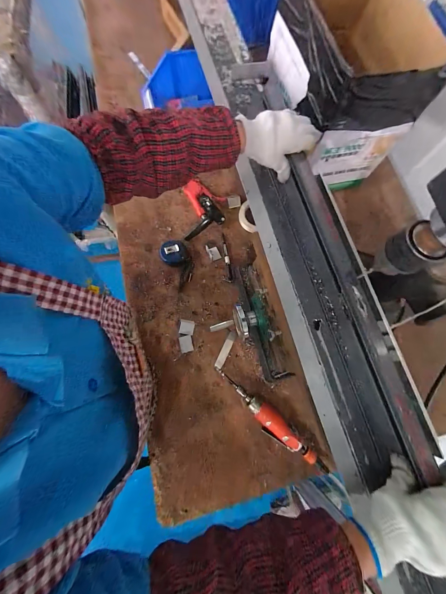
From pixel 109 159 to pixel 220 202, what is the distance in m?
0.468

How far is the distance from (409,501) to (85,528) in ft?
1.259

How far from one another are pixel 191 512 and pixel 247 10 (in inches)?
53.99

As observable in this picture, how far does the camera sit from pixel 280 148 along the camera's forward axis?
43.7 cm

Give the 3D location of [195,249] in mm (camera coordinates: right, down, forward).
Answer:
(-77, -132, 647)

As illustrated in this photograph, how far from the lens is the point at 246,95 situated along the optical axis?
21.64 inches

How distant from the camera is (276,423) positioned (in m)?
0.531

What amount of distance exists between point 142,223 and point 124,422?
1.774ft

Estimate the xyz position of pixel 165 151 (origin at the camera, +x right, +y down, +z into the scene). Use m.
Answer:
(-0.080, -0.202, 0.326)

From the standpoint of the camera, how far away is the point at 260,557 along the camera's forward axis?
25.4 centimetres

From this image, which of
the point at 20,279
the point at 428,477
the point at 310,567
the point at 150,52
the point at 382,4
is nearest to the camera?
the point at 20,279

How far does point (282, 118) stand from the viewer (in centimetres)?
41.0

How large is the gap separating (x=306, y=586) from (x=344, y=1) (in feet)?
3.534

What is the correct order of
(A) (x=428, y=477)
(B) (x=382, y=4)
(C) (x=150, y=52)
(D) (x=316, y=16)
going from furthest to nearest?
(C) (x=150, y=52) > (B) (x=382, y=4) > (D) (x=316, y=16) > (A) (x=428, y=477)

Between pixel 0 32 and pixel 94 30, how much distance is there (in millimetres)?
703

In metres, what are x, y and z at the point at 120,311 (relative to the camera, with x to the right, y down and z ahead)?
(-0.138, 0.019, 0.316)

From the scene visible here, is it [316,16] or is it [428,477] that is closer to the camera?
[428,477]

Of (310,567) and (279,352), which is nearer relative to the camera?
(310,567)

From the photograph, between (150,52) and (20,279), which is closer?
(20,279)

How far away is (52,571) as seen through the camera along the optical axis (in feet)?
0.526

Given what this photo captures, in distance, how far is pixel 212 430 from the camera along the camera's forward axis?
0.547 meters

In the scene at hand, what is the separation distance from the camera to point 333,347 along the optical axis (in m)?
0.423

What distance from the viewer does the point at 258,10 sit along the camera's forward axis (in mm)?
723
